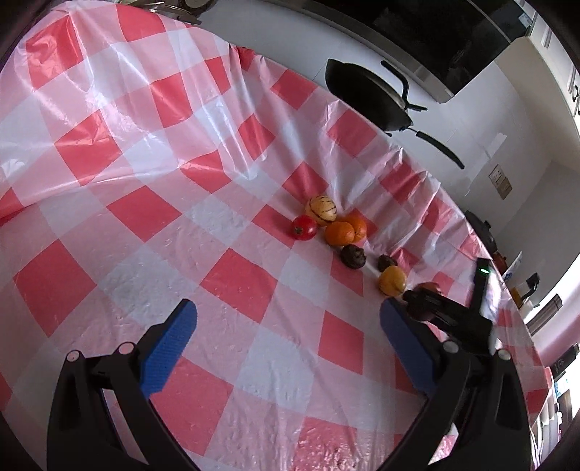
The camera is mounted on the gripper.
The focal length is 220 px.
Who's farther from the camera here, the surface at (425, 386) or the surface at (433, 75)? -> The surface at (433, 75)
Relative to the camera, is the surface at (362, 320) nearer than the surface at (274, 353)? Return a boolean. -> False
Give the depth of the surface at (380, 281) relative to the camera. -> 12.1 inches
